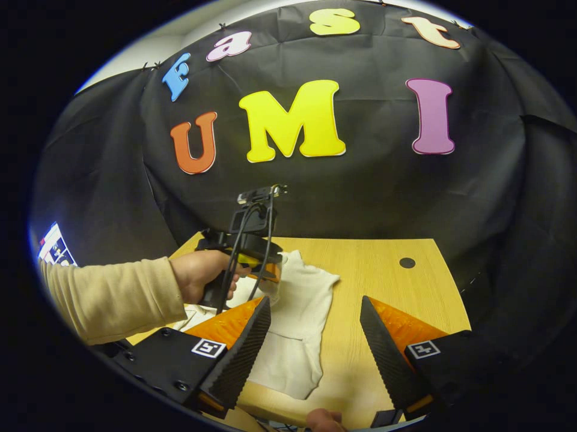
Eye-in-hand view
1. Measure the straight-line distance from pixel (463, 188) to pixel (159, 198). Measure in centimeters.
approx. 150.2 centimeters
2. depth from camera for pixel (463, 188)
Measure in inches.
approx. 18.0 inches
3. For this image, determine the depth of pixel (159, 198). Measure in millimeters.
approx. 996 millimeters
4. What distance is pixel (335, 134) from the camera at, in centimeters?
approx. 54.7 centimeters
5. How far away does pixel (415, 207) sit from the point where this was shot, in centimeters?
approx. 57.2 centimeters
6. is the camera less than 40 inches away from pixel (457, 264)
yes
